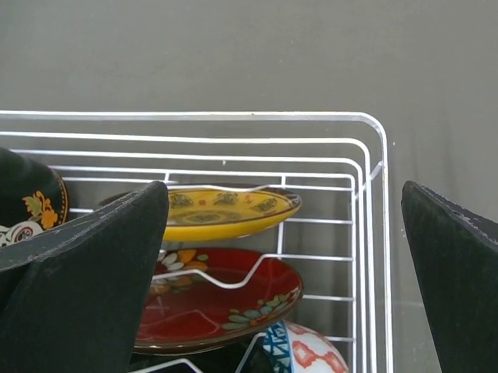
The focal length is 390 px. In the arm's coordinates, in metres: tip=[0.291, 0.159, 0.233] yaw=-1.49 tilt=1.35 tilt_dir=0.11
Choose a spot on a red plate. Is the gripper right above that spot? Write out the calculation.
Red plate: pixel (192, 315)
Spot straight below the gripper: (314, 271)
Offset right in the picture ≈ -0.068 m
Offset up in the picture ≈ -0.039 m
Picture right, in the arm's axes = (cos(yaw), sin(yaw)) = (cos(-1.49), sin(-1.49)) = (0.081, -0.997)
Picture up, in the arm's axes = (-sin(yaw), cos(yaw)) = (0.997, 0.081)
Move = offset right × picture right + offset up × picture up = -0.068 × (0.081, -0.997) + (-0.039) × (0.997, 0.081) = (-0.044, 0.065) m
Goal = tip + move = (0.291, 0.159) + (-0.044, 0.065) = (0.247, 0.224) m
Distance to move = √((-0.044)² + 0.065²) = 0.078 m
Lined up (within 0.02 m)? 0.078 ≥ 0.02, so no
